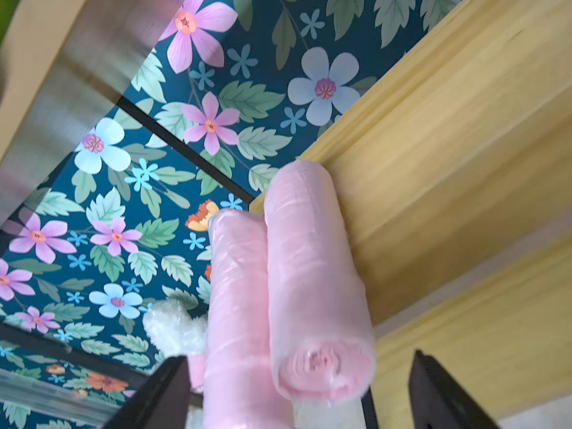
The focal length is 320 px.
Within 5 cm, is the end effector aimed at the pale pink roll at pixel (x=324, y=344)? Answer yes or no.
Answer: yes
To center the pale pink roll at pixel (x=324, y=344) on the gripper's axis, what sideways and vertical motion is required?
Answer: Right: 0.9 cm, down: 2.1 cm.
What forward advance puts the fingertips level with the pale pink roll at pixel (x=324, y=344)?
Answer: Approx. 2.7 cm.
